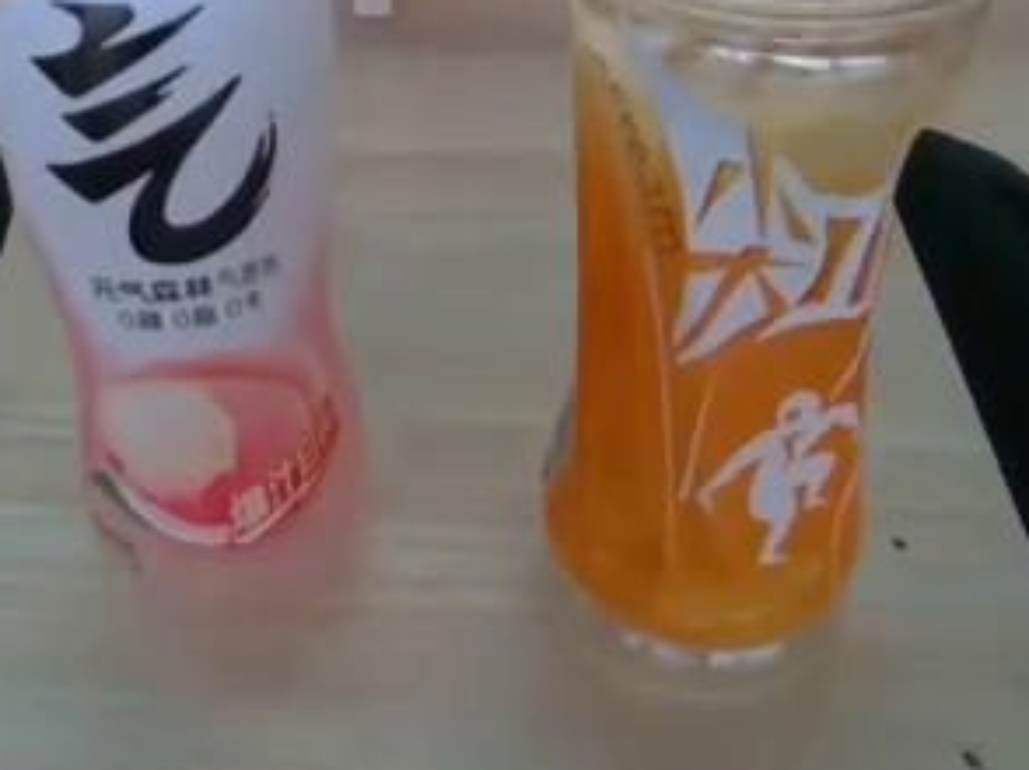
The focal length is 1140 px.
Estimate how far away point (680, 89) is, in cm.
17.3
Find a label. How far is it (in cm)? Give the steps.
Pixel: (705, 498)
Edges: (580, 333), (866, 355)
Size in pixels = √((866 − 580)² + (355 − 333)²) = 287 px
Physical size ≈ 5.0 cm
Depth = focal length × physical size ÷ size in pixels = 1140 × 5.0 ÷ 287 = 19.9 cm
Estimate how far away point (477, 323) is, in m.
0.35
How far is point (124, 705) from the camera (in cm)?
25.3
